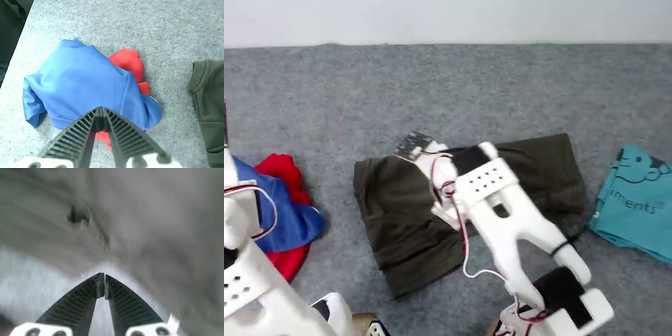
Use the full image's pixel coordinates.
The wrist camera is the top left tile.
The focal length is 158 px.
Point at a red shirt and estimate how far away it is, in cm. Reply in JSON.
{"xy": [127, 63], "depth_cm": 30.2}
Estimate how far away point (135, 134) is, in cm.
9.5
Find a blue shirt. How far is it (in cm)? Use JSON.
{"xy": [80, 80], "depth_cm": 26.8}
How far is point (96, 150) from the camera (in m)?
0.317
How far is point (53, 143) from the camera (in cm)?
8.8
